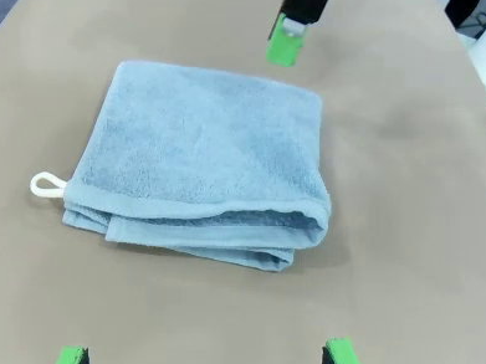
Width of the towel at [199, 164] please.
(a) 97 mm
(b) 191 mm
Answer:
(b)
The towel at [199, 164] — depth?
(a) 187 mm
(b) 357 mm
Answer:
(b)
